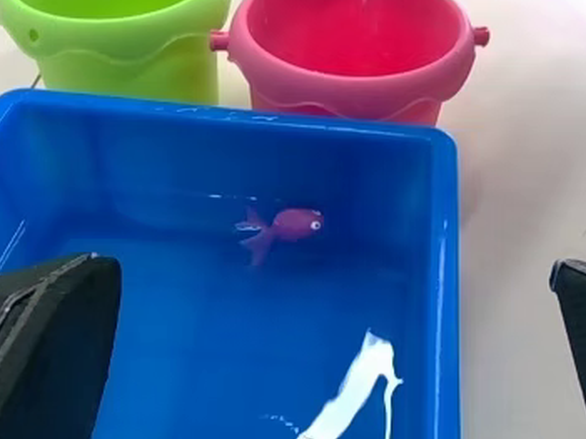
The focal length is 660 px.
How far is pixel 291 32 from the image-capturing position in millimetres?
360

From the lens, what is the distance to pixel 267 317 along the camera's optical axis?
0.934 feet

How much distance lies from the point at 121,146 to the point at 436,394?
0.587 feet

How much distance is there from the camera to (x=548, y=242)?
337 millimetres

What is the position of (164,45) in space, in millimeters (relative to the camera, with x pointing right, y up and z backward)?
(-62, 84, -324)

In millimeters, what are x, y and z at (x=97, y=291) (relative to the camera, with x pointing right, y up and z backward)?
(-26, -9, -87)

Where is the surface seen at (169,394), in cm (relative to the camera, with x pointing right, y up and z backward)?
(-4.8, -6.9, -25.7)

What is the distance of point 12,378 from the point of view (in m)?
0.062

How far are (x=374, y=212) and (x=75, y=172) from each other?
0.139 meters

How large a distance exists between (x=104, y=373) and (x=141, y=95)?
261 mm

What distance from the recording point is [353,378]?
0.261m

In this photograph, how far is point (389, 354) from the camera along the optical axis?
10.57 inches

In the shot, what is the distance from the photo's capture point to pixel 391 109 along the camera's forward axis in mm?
300

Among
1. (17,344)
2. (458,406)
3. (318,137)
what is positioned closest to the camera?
(17,344)

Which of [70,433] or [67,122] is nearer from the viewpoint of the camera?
[70,433]

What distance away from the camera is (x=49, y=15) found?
30.5 centimetres

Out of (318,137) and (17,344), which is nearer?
(17,344)

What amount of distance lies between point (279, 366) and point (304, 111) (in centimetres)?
11.3

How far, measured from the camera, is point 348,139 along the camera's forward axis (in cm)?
27.4

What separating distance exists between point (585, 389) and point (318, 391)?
0.177 m

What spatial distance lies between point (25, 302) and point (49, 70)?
0.279 m

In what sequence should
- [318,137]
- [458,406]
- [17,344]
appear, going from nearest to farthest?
[17,344] < [458,406] < [318,137]

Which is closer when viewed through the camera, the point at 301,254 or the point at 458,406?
the point at 458,406
